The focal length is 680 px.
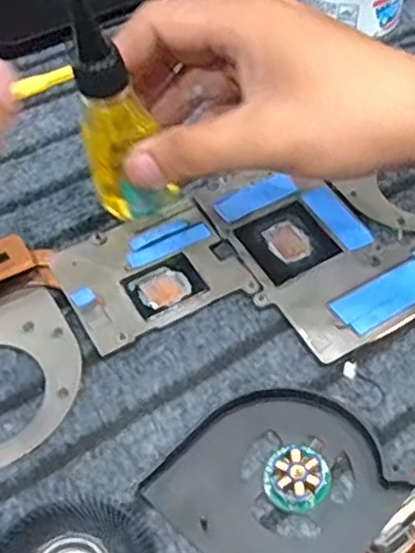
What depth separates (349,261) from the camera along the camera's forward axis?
34.0cm

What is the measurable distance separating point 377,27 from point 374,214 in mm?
161

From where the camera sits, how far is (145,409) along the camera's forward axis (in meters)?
0.302

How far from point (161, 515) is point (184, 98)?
18.4 cm

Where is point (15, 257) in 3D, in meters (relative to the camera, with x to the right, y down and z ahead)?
(-0.091, -0.009, 0.343)

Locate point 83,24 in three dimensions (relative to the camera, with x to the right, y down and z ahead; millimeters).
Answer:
(-43, -91, 254)

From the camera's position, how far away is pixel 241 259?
0.343 meters

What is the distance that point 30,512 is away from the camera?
0.278m

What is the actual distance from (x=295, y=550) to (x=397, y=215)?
0.184 meters

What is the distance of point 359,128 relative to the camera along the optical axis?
25.0 centimetres

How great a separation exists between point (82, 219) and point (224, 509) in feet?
0.565

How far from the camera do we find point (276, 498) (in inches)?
10.79

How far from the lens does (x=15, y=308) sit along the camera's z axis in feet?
1.099

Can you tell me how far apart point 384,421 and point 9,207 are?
0.732 feet

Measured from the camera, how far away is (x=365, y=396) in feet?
0.981

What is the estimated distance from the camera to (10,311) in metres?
0.334

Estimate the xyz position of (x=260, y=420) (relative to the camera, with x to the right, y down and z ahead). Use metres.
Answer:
(0.024, 0.063, 0.294)

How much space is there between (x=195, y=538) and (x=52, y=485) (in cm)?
6.3

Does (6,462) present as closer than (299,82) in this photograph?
No
